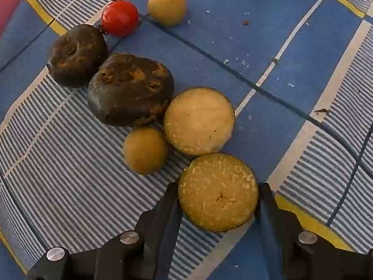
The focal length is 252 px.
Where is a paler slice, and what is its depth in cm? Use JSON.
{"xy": [199, 120], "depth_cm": 11.7}
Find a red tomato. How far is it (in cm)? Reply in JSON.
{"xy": [120, 17], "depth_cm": 14.5}
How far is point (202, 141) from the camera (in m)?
0.115
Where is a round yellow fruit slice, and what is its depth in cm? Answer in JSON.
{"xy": [219, 191], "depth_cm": 10.2}
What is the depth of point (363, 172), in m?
0.127
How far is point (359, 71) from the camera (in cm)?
14.8
